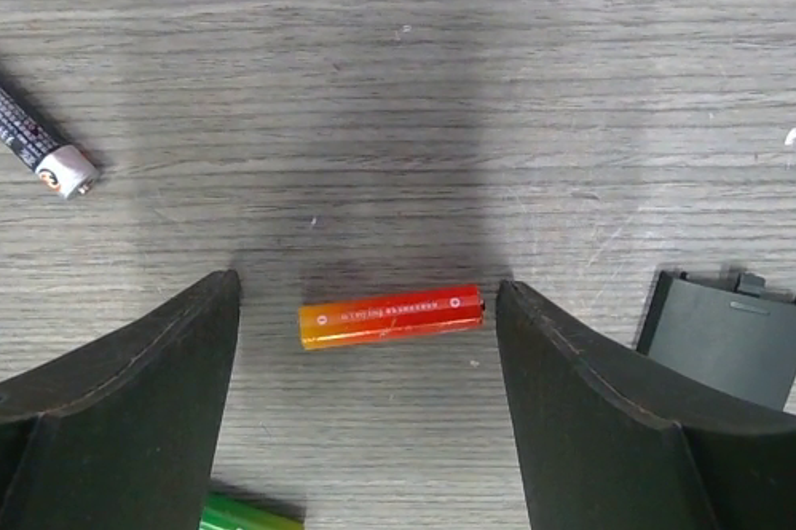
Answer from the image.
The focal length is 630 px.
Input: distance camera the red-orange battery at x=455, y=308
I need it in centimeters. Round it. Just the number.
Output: 14
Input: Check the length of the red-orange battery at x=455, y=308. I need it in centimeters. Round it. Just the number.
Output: 4
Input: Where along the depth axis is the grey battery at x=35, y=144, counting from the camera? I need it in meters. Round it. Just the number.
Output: 0.14
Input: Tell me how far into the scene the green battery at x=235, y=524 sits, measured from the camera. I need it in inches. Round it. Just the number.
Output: 6
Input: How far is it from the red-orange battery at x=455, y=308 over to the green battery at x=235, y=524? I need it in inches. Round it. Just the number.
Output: 3
